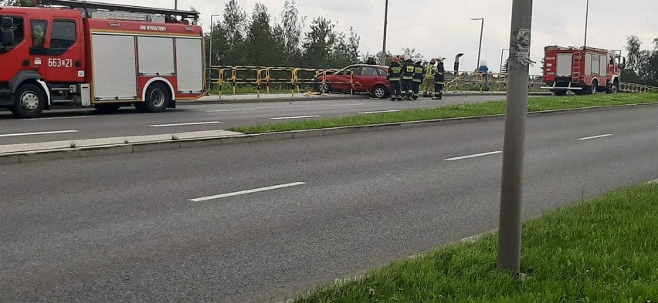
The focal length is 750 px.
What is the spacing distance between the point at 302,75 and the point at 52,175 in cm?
2986

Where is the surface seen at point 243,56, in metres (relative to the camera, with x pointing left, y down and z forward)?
(5.94, -6.61, 52.31)

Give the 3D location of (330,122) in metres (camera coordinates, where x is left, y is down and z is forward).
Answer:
(-0.04, -0.67, 17.23)

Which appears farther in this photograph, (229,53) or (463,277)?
(229,53)

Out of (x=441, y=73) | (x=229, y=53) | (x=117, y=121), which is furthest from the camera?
(x=229, y=53)

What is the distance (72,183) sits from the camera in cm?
947

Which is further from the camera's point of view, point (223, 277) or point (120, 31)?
point (120, 31)

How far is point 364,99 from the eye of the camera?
33281 millimetres

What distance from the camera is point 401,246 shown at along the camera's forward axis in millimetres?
6902

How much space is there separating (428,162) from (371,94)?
22086mm

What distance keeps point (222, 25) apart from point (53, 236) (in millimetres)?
50279

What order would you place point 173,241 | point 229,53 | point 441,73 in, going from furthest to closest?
1. point 229,53
2. point 441,73
3. point 173,241

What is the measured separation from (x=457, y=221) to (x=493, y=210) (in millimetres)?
849

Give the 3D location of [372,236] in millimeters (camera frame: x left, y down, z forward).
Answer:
(-420, 817, 7234)

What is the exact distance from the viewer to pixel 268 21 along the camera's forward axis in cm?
5503

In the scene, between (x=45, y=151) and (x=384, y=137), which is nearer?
(x=45, y=151)

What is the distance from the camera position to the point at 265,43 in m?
52.9

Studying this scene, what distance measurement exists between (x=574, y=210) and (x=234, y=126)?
434 inches

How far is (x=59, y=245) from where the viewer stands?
6.46 m

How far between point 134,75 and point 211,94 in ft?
36.9

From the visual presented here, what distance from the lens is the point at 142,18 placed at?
22.3 metres

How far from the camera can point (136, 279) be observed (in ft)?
18.3

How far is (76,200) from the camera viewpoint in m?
8.42
